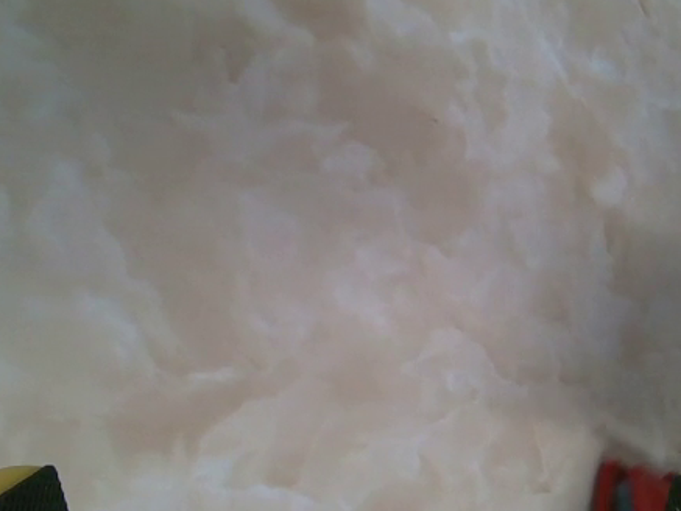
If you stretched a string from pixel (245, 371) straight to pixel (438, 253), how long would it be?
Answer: 8.4 cm
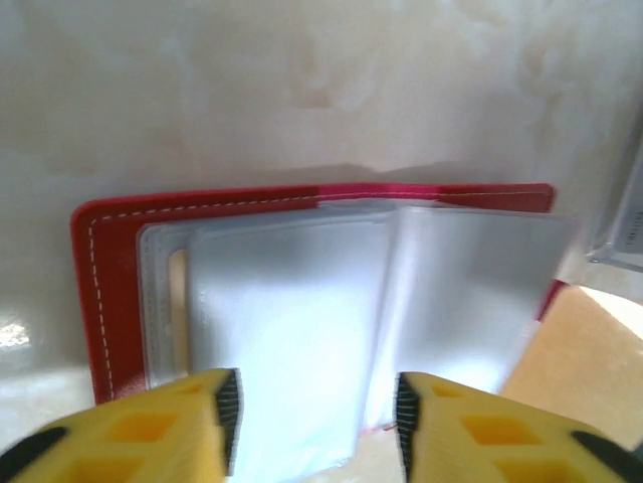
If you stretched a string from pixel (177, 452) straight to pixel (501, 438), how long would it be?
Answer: 5.6 cm
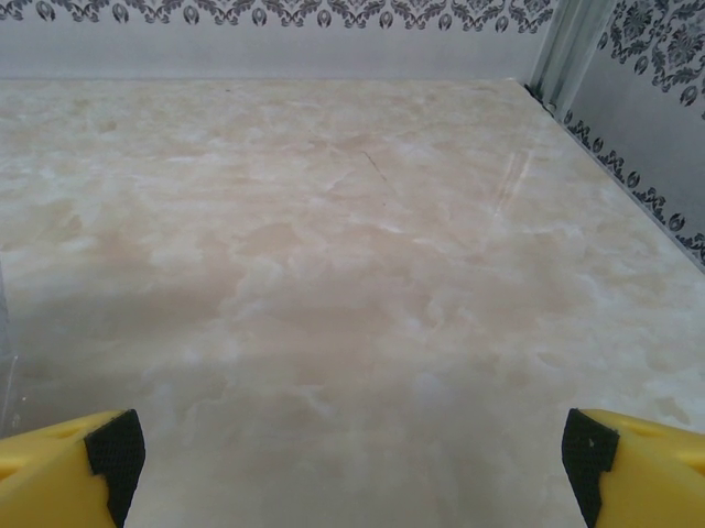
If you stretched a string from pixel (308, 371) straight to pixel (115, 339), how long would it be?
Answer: 9.0 cm
